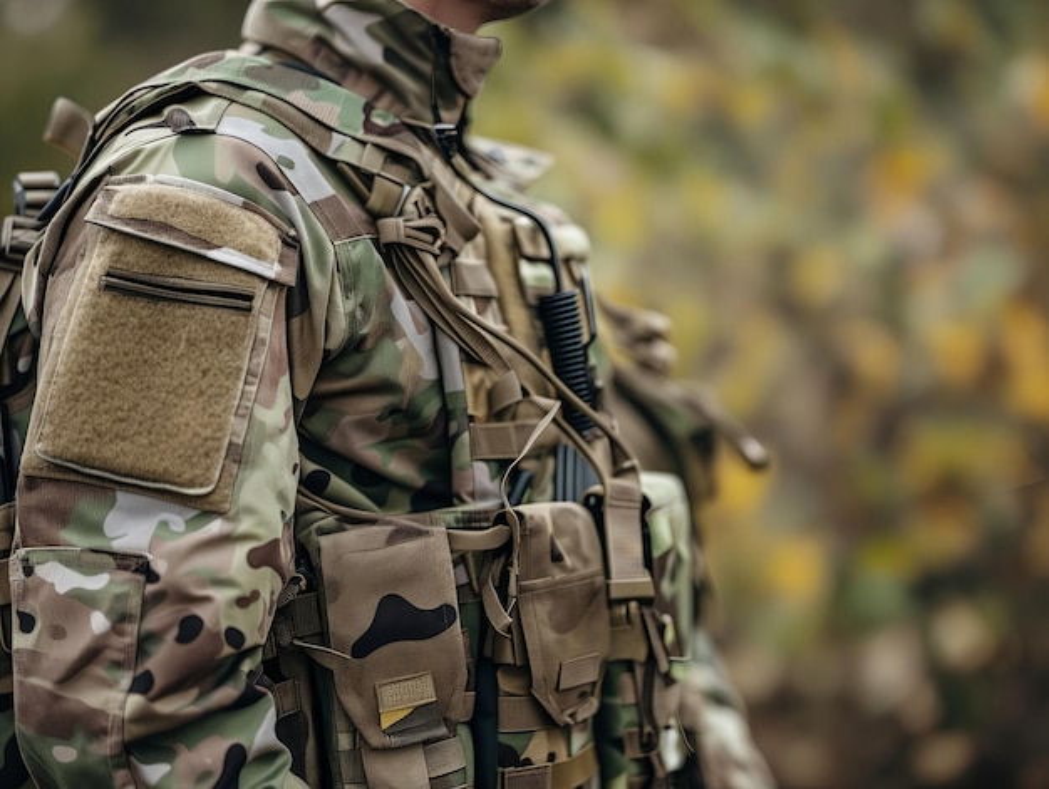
the magazine pouch near (394, 632) real width: 90 mm
the pocket zipper distance from viewpoint: 1149 mm
width of the pocket zipper: 12 mm
the shoulder pocket breadth: 114 mm
the magazine pouch near (394, 632) length: 138 mm
